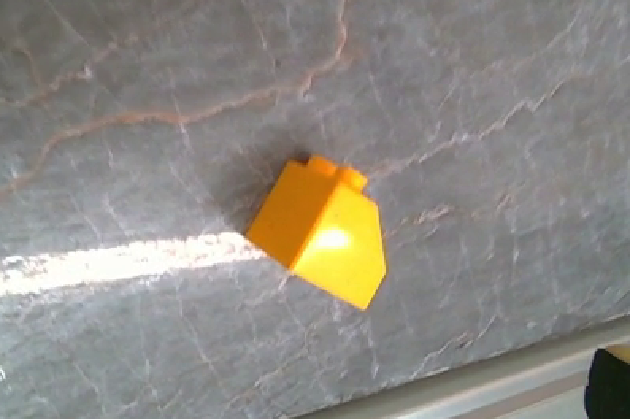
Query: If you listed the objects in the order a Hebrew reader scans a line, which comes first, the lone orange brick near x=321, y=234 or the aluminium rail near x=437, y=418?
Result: the aluminium rail
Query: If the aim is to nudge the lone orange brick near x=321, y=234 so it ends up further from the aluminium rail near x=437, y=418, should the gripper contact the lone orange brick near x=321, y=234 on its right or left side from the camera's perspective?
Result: right
